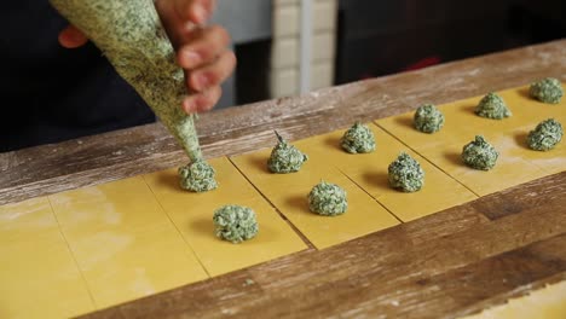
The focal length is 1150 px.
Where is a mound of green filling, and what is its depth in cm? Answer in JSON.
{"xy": [235, 224], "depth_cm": 78.0}
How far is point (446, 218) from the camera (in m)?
0.81
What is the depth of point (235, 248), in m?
0.78
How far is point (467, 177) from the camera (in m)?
0.86
